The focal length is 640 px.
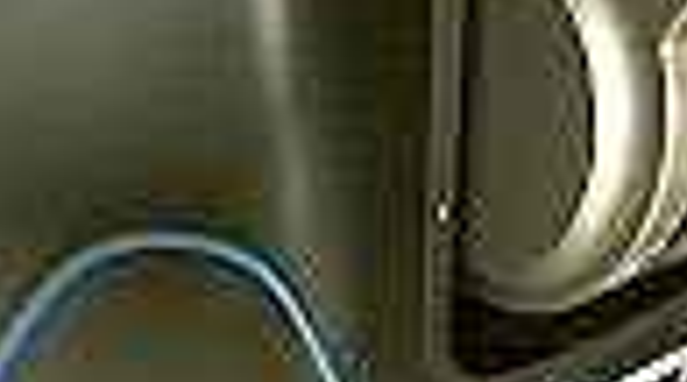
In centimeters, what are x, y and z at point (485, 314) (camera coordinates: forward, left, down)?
(26.4, -6.1, 5.3)

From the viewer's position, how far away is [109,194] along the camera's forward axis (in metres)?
0.173

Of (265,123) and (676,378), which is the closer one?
(265,123)

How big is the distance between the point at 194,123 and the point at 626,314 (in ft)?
0.663

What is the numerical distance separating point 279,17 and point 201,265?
0.074 metres

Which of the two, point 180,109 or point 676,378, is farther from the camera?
point 676,378

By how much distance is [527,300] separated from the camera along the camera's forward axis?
0.185m

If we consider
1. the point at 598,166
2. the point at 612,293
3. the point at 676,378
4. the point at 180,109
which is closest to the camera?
the point at 598,166

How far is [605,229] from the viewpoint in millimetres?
157

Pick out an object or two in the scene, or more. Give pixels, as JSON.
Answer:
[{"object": "blue cable", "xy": [265, 272]}]

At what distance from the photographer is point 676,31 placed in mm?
138

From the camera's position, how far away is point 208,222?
18.8 cm

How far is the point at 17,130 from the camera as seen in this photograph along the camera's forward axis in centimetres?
16.0

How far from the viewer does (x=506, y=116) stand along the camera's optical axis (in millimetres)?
174

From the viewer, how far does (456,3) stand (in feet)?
0.562

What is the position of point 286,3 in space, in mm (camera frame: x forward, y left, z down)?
(188, 15, -53)

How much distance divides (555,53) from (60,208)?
0.130 m

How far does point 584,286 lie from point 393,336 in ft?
0.228
